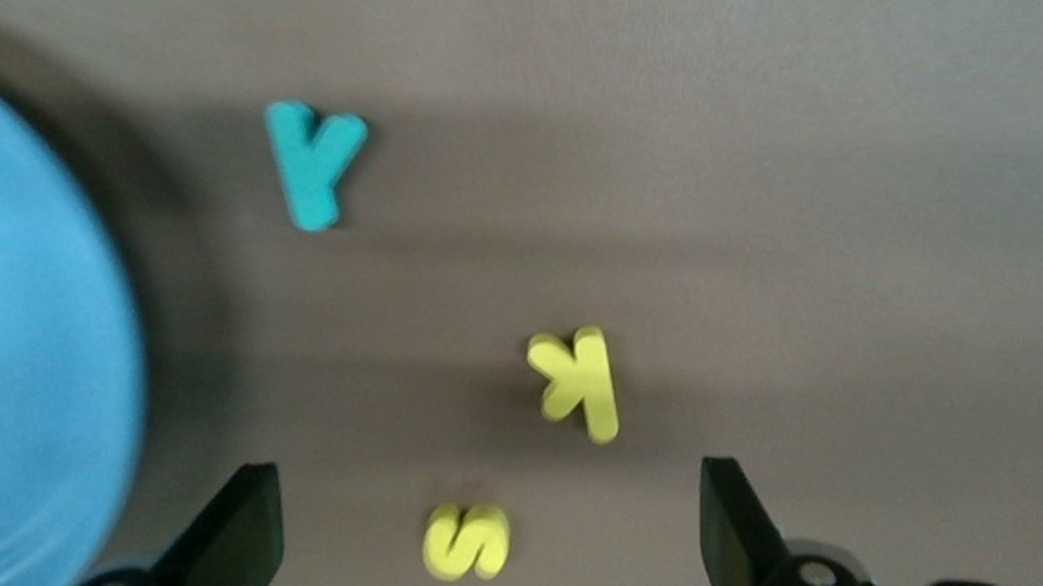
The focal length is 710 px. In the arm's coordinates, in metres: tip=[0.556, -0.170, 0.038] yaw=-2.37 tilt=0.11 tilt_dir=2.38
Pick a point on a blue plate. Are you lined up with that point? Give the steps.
Blue plate: at (46, 363)
Spot straight below the gripper: (503, 383)
Gap right in the picture ~ -0.130 m
Gap up in the picture ~ 0.013 m
Picture right, in the arm's axes = (cos(yaw), sin(yaw)) = (cos(-2.37), sin(-2.37)) = (-0.717, -0.697)
Picture up, in the arm's axes = (-sin(yaw), cos(yaw)) = (0.697, -0.717)
Move = gap right * picture right + gap up * picture up = -0.130 * (-0.717, -0.697) + 0.013 * (0.697, -0.717) = (0.102, 0.081) m
Goal = tip + move = (0.556, -0.170) + (0.102, 0.081) = (0.658, -0.089) m
Length of the move = sqrt(0.102**2 + 0.081**2) = 0.130 m
Lined up (within 0.02 m)? 0.130 >= 0.02, so no
